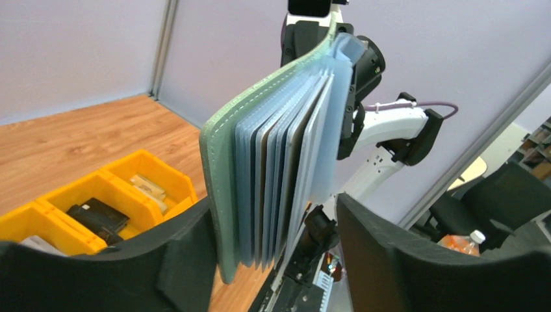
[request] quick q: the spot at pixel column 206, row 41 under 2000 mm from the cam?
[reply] Yes
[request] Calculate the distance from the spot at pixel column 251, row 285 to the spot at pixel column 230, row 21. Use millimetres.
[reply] 767 mm
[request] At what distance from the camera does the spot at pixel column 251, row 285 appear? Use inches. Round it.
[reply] 23 in
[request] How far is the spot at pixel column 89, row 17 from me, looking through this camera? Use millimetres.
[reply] 711 mm
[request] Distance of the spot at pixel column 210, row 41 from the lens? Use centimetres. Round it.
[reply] 93 cm
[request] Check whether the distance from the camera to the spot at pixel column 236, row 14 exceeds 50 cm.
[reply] Yes
